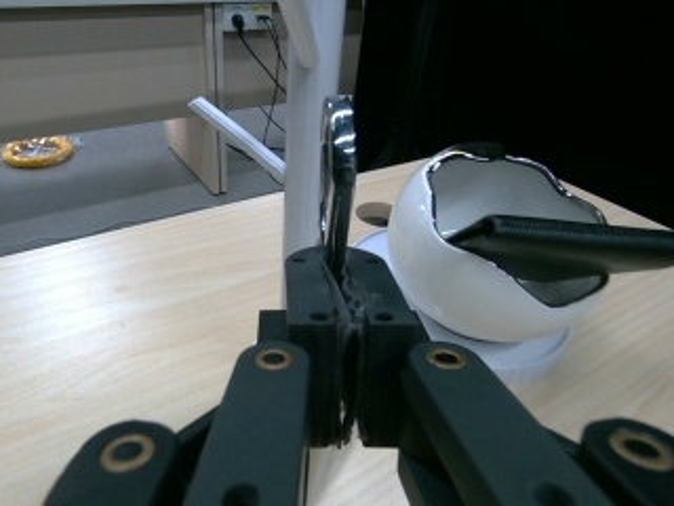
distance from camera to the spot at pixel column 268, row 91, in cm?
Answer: 171.1 centimetres.
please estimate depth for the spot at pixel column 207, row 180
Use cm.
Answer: 180.6 centimetres.
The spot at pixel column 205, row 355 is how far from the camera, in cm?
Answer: 28.7 centimetres.
